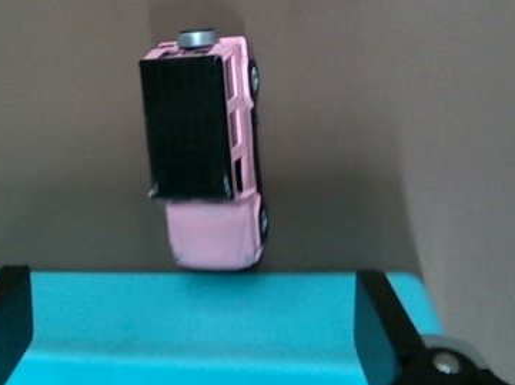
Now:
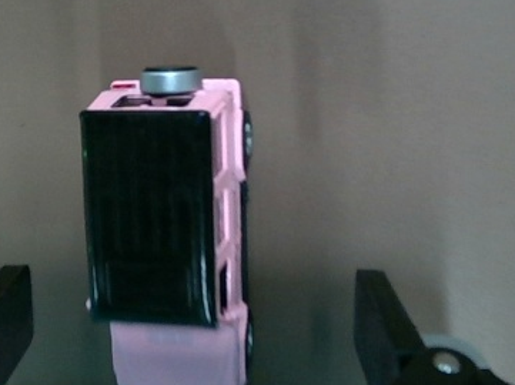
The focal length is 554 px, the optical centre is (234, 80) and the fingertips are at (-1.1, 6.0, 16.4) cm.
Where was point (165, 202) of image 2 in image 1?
[196, 117]
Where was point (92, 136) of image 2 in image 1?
[146, 76]
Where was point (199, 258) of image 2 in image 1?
[219, 153]
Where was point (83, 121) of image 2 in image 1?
[140, 67]
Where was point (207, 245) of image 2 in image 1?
[224, 144]
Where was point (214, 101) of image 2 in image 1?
[226, 50]
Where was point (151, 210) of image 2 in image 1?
[189, 121]
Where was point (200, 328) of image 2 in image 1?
[225, 204]
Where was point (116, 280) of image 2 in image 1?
[167, 170]
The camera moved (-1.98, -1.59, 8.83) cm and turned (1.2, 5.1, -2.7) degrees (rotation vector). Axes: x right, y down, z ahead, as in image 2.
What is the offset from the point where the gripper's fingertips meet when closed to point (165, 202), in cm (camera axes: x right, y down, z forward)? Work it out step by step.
Same point in image 1: (196, 117)
Lens distortion: small
With the camera's turn undone = (196, 117) rotated by (-1.2, -5.1, 2.7) degrees = (144, 126)
Parallax in y = 126 - 202 = -76 px
Pixels from centre = 126 - 80 = 46 px
Depth = (focal length · move down - pixels from centre · move ahead) / parallax = (554 · (-1.59) - 46 · 8.83) / (-76) = (-880.86 - 406.18) / (-76) = -1287.04 / (-76) = 16.9 cm
Right of the camera = (x - centre x) · depth / focal length = (165 - 234) · 16.9 / 554 = -2.1 cm
Down from the camera = (y - centre y) · depth / focal length = (202 - 80) · 16.9 / 554 = 3.7 cm
From the fingertips = (right, down, depth) - fingertips = (-2.1, 3.7, 16.9) - (-1.1, 6.0, 16.4) = (-1.0, -2.3, 0.5) cm
Would closing now pinch that exact spot? no
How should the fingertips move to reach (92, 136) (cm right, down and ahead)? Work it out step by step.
Same point in image 1: (146, 76)
Lens distortion: small
With the camera's turn undone = (146, 76) rotated by (-1.2, -5.1, 2.7) degrees = (95, 82)
Parallax in y = 82 - 136 = -54 px
Pixels from centre = 82 - 80 = 2 px
Depth = (focal length · move down - pixels from centre · move ahead) / parallax = (554 · (-1.59) - 2 · 8.83) / (-54) = (-880.86 - 17.66) / (-54) = -898.52 / (-54) = 16.6 cm
Right of the camera = (x - centre x) · depth / focal length = (92 - 234) · 16.6 / 554 = -4.3 cm
Down from the camera = (y - centre y) · depth / focal length = (136 - 80) · 16.6 / 554 = 1.7 cm
From the fingertips = (right, down, depth) - fingertips = (-4.3, 1.7, 16.6) - (-1.1, 6.0, 16.4) = (-3.2, -4.3, 0.2) cm
Would closing now pinch that exact spot? no
